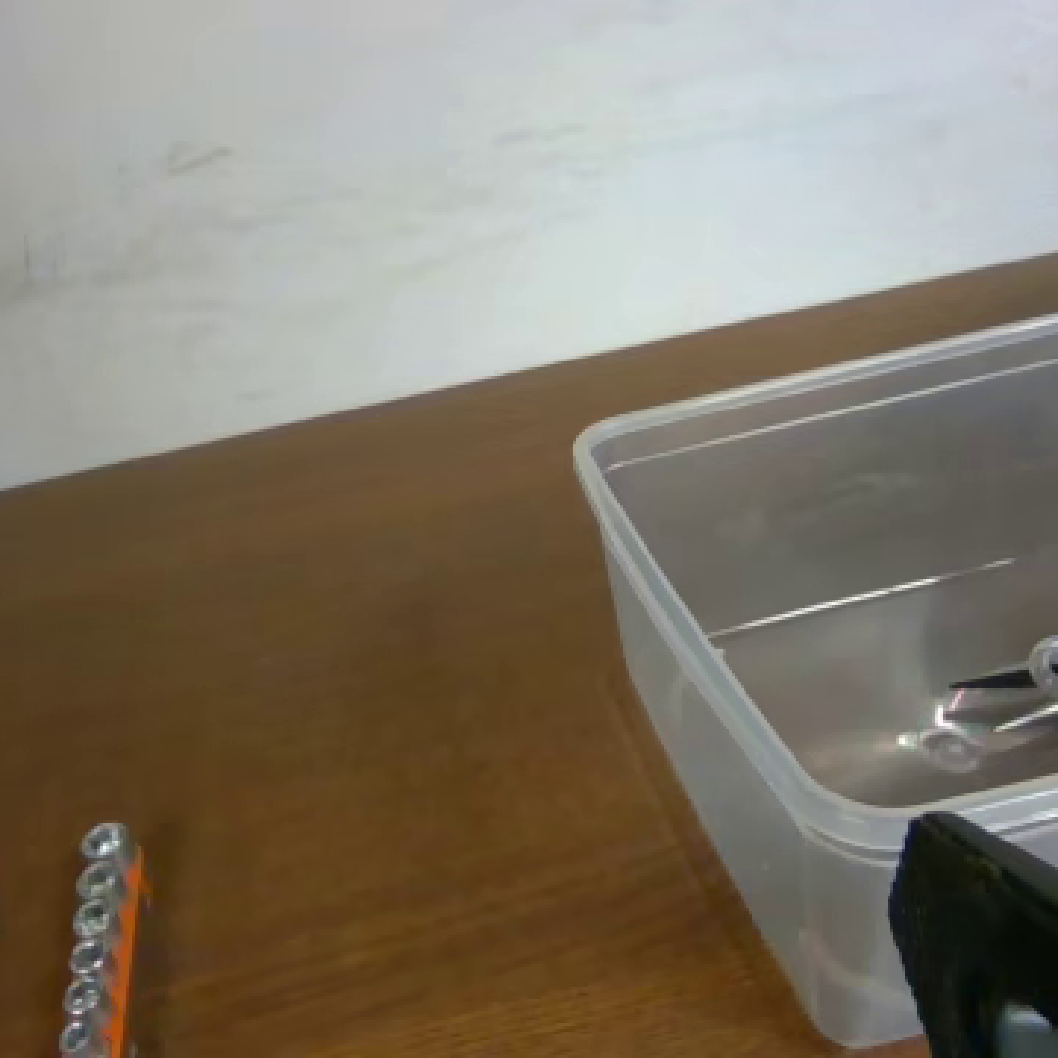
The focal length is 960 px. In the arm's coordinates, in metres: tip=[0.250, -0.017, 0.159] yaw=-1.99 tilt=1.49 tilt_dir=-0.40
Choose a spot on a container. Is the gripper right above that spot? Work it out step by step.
Container: pixel (862, 512)
Spot straight below the gripper: below the picture
Offset right in the picture ~ 0.133 m
Offset up in the picture ~ 0.243 m
Picture right, in the arm's axes = (cos(yaw), sin(yaw)) = (cos(-1.99), sin(-1.99)) = (-0.407, -0.913)
Picture up, in the arm's axes = (-sin(yaw), cos(yaw)) = (0.913, -0.407)
Move = offset right * picture right + offset up * picture up = 0.133 * (-0.407, -0.913) + 0.243 * (0.913, -0.407) = (0.168, -0.220) m
Goal = tip + move = (0.250, -0.017) + (0.168, -0.220) = (0.418, -0.237) m
Length of the move = sqrt(0.168**2 + (-0.220)**2) = 0.277 m
Lined up (within 0.02 m)? 0.277 >= 0.02, so no
